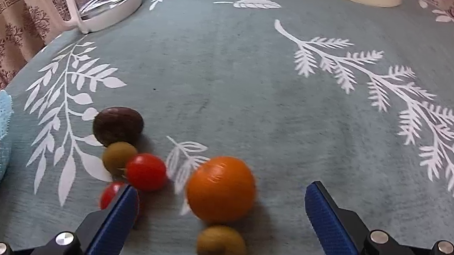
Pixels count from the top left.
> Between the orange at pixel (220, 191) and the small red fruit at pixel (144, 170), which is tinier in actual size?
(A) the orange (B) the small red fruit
B
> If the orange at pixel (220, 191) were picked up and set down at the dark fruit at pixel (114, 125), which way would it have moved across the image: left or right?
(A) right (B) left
B
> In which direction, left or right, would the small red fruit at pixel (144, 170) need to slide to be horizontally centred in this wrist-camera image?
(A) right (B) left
A
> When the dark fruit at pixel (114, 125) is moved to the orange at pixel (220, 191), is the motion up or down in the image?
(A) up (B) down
B
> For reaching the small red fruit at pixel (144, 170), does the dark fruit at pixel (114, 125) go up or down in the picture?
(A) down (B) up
A
